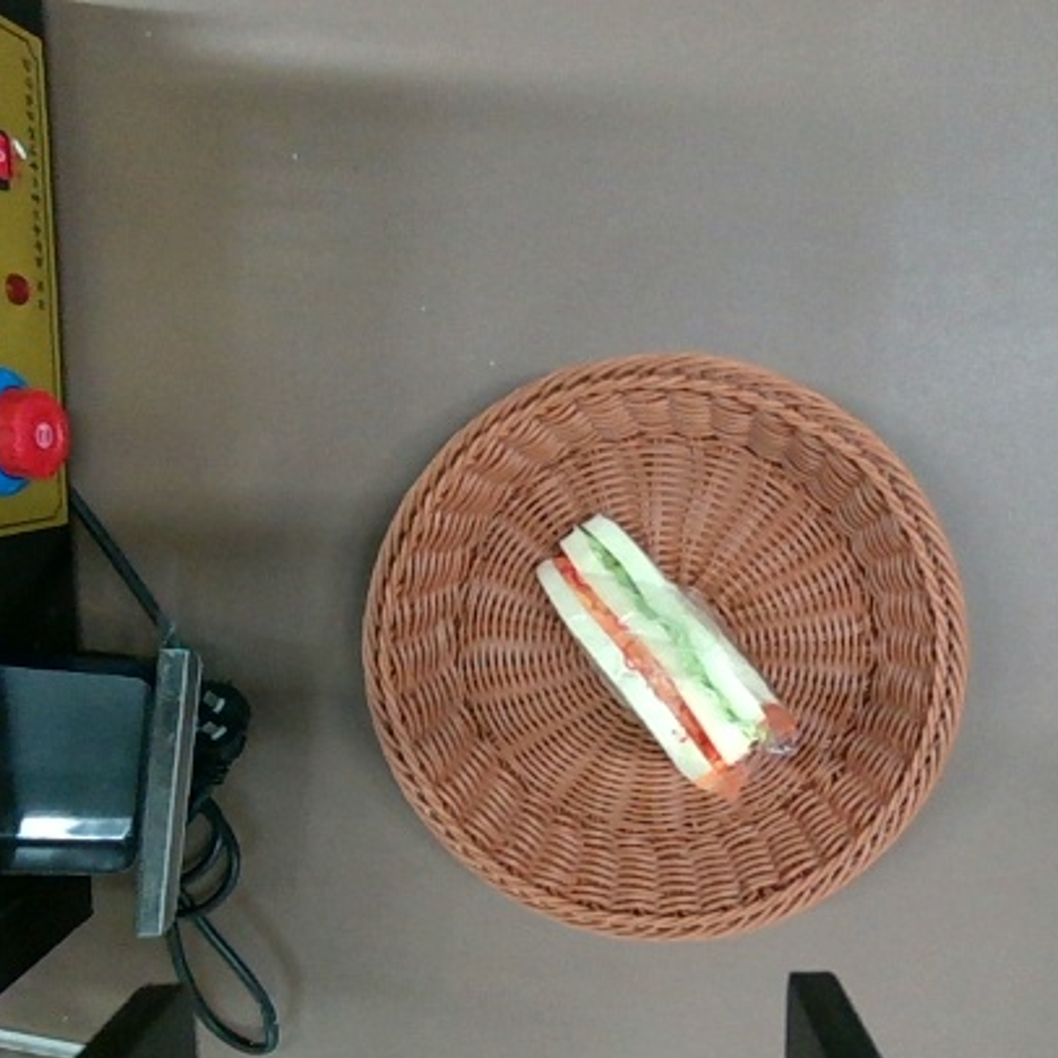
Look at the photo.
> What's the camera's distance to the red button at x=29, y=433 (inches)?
Depth: 18.0 inches.
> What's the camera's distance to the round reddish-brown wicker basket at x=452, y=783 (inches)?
Depth: 20.8 inches.
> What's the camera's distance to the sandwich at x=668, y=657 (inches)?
Depth: 17.6 inches.
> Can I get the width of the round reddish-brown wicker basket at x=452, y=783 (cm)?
I'd say 29.4 centimetres.
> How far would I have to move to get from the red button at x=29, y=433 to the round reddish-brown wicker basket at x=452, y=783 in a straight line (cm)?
25.6 centimetres or so.
